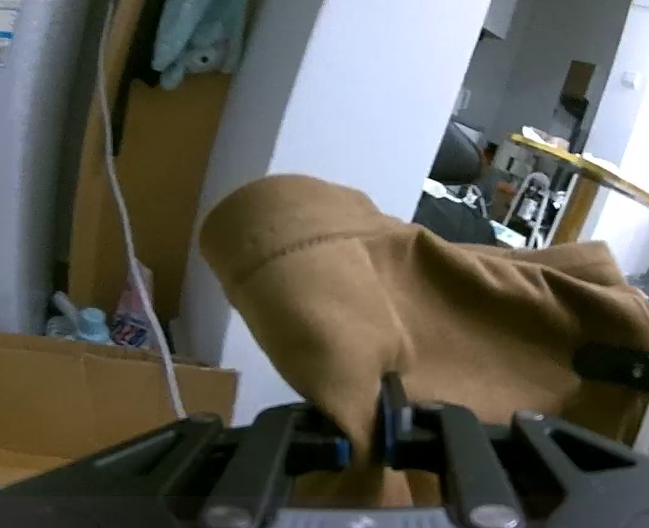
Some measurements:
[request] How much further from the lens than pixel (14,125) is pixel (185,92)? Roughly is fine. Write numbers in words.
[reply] twenty-six centimetres
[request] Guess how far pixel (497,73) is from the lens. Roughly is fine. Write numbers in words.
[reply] two hundred ninety-four centimetres
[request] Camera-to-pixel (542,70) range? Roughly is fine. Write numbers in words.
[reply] two hundred ninety centimetres
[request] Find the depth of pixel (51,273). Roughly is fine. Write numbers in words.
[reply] seventy-nine centimetres
